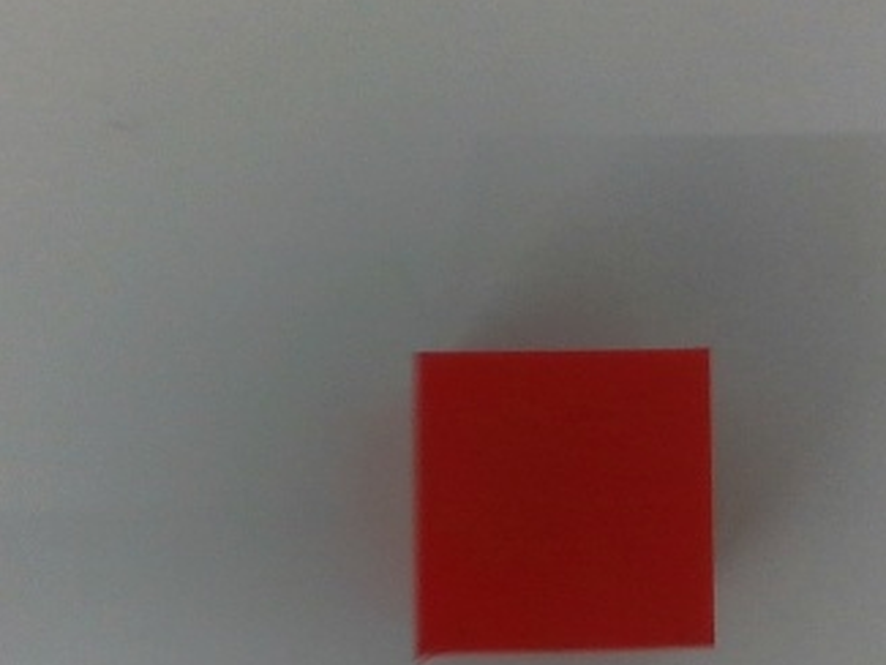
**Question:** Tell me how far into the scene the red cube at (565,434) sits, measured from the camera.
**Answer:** Around 21.0 cm.

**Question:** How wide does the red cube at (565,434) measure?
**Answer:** Around 5.0 cm.

